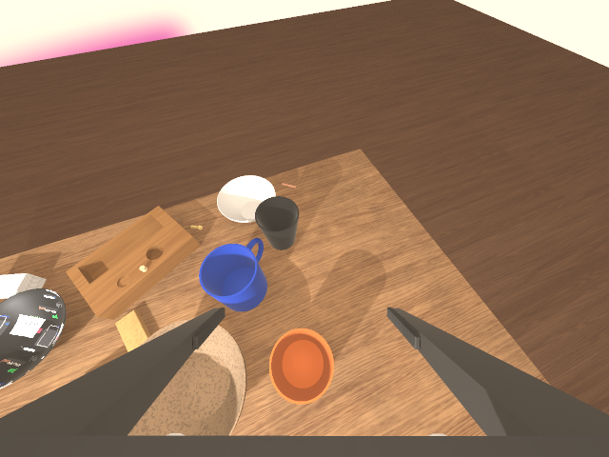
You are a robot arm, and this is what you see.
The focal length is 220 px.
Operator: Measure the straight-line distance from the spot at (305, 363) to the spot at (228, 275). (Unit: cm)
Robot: 21.1
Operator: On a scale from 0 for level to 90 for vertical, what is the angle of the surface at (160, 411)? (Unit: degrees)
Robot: 52
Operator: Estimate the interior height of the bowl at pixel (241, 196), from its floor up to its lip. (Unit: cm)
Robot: 4.9
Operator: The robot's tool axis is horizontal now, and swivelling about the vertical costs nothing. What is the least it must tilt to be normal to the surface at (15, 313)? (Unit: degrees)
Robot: 50
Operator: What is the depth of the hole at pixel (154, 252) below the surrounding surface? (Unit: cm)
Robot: 1.4
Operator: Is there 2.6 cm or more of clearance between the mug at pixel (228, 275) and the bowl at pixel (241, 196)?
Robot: Yep
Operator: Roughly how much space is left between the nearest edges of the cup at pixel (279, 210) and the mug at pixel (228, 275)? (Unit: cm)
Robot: 1.1
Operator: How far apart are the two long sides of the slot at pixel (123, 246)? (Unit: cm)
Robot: 4.9
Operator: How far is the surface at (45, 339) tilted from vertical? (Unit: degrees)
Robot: 89
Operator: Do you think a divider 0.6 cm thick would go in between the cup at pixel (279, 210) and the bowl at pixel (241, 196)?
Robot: Yep
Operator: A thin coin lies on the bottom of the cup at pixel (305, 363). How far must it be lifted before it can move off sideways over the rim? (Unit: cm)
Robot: 9.2
